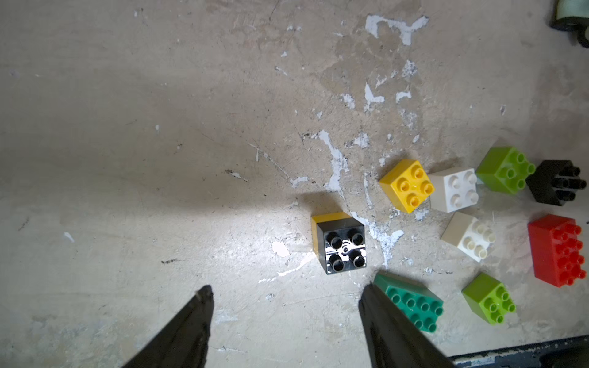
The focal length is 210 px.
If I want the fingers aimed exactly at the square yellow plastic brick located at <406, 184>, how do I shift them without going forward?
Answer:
9.7 cm to the right, 0.5 cm up
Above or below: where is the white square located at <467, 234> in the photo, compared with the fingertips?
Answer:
above
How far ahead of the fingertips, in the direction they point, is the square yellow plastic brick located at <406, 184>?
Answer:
around 9.4 cm
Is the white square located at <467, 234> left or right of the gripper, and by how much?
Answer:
16.5 cm to the right
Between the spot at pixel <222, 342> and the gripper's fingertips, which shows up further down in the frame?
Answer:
the spot at pixel <222, 342>
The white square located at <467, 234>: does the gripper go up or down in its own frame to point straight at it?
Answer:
down
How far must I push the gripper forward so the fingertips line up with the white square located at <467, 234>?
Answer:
around 9.0 cm
